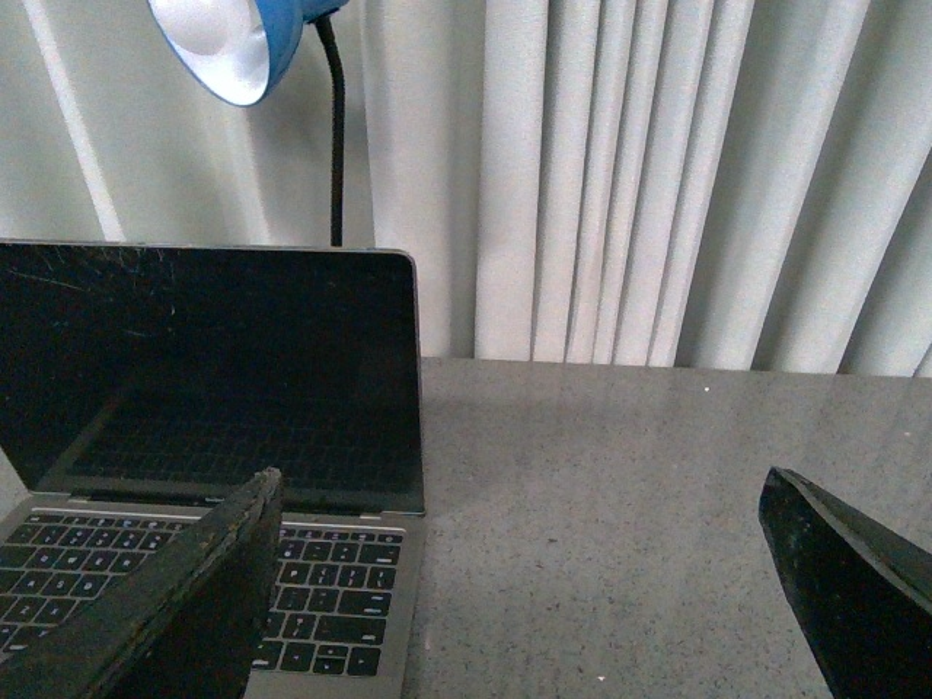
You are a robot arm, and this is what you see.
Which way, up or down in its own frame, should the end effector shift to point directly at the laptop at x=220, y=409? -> down
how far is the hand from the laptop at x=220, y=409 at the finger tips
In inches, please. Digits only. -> 12.8
